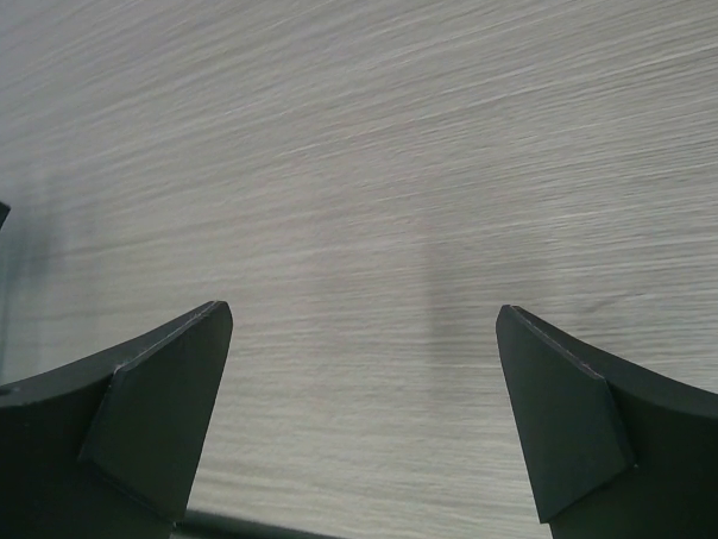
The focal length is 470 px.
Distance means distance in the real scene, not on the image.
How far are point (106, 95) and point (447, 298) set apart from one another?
0.419m

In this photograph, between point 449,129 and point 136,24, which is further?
point 136,24

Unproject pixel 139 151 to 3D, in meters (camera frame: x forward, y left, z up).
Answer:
(0.447, 0.210, 0.113)

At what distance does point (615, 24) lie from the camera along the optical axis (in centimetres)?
26.5

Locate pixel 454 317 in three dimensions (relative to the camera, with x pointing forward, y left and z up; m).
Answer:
(0.292, -0.060, -0.030)

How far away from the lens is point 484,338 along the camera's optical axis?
0.282 m

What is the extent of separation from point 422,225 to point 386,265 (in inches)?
1.44

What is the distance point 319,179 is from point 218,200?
0.100 metres

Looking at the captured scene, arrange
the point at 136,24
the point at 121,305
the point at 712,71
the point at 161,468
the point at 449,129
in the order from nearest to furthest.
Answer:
the point at 161,468
the point at 712,71
the point at 449,129
the point at 121,305
the point at 136,24

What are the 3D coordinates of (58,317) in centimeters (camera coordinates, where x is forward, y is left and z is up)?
(47.8, 30.6, -4.8)

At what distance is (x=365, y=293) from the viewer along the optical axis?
1.057 ft

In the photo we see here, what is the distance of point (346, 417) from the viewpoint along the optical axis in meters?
0.320

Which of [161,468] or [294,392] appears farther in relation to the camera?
[294,392]

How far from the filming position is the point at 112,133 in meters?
0.470

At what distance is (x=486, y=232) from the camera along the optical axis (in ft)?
0.945

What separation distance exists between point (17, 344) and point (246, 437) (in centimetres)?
32.4

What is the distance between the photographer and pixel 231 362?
0.371 meters

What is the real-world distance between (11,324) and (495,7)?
56.8 cm

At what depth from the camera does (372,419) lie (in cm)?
31.1

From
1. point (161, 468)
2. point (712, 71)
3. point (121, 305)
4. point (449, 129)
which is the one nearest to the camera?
point (161, 468)

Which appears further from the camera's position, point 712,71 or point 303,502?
point 303,502

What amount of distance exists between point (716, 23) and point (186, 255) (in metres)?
0.397

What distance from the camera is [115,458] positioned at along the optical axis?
0.087m
